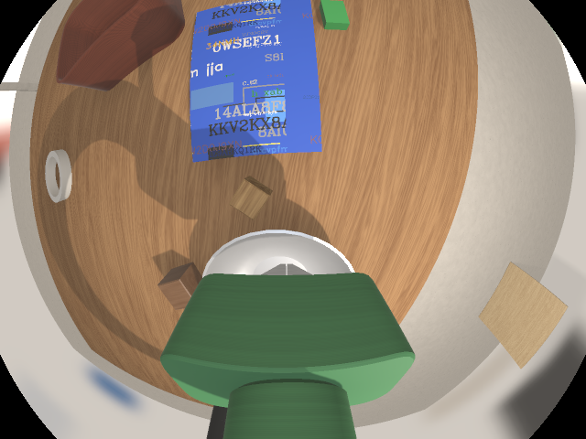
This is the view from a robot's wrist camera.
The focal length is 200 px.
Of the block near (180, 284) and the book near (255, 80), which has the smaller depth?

The book.

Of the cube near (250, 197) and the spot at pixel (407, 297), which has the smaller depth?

The cube near (250, 197).

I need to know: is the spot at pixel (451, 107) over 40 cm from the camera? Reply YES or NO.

NO.

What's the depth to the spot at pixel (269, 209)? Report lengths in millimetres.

221 mm.

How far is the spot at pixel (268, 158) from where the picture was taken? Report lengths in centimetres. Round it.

20 cm.

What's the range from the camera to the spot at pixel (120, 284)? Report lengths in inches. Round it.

10 in.

